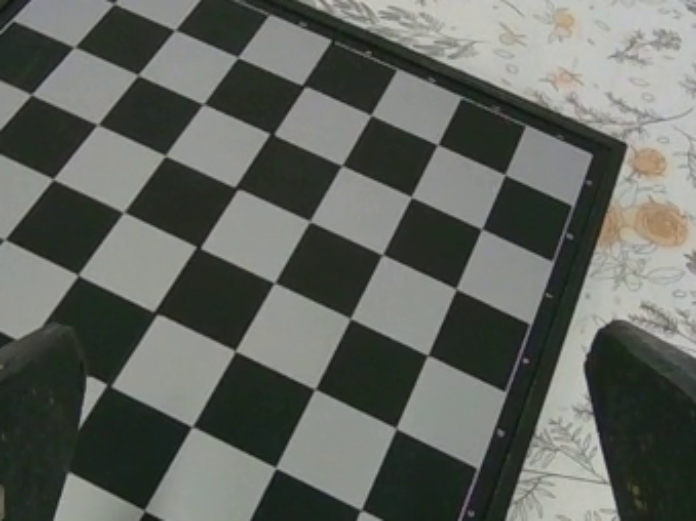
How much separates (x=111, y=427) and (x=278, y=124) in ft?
0.536

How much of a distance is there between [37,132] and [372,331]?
0.175 meters

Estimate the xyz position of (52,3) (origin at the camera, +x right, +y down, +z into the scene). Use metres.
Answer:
(-0.148, -0.129, 0.439)

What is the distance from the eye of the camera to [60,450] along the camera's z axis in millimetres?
138

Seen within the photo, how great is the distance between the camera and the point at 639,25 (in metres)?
0.527

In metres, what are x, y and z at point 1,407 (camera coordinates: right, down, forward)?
(-0.044, 0.019, 0.114)

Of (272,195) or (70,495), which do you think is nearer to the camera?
(70,495)

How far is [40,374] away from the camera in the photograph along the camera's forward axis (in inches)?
5.05

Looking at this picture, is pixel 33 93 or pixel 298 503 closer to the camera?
pixel 298 503

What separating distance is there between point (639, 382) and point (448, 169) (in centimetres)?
30.1

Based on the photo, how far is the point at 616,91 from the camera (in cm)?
49.7

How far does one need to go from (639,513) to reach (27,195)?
1.034 feet

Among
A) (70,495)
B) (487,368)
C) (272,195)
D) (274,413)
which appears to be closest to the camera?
(70,495)

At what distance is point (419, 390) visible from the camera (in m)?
0.361

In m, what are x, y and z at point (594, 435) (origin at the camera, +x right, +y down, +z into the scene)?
(0.106, 0.076, 0.386)

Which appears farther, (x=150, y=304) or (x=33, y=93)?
(x=33, y=93)

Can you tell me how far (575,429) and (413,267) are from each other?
0.324 feet

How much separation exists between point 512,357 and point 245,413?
4.50 inches

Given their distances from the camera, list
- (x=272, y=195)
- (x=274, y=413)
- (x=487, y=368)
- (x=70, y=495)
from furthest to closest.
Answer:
(x=272, y=195), (x=487, y=368), (x=274, y=413), (x=70, y=495)

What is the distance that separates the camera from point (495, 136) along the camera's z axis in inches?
17.20

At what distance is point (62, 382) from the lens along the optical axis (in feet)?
0.455

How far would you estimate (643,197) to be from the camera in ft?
1.507

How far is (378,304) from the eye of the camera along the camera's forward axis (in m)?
0.378
